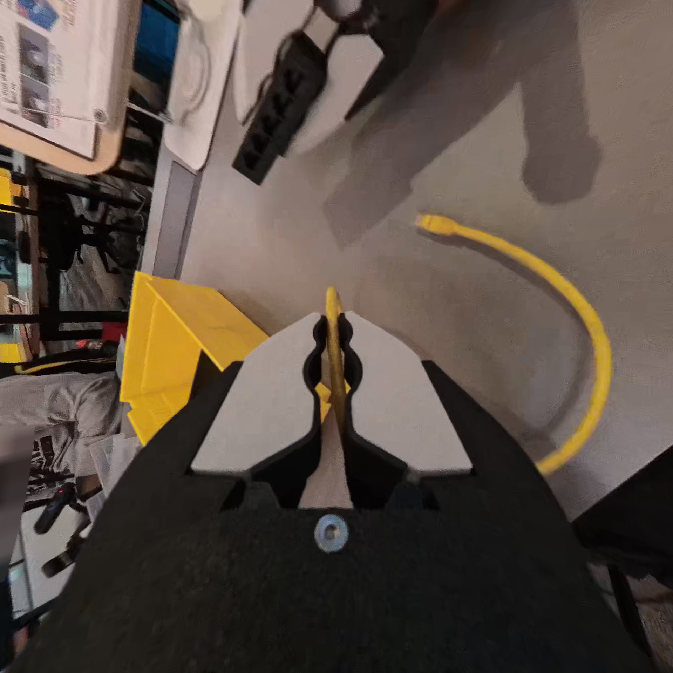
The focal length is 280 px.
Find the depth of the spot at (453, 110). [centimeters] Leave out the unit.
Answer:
21.4
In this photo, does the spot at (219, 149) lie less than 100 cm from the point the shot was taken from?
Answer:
yes
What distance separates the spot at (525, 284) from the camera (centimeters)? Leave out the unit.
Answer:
19.2
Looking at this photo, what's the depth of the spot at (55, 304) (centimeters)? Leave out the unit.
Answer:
202.8
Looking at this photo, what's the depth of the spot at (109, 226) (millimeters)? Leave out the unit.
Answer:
1606
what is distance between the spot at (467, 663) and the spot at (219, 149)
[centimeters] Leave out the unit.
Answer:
51.9
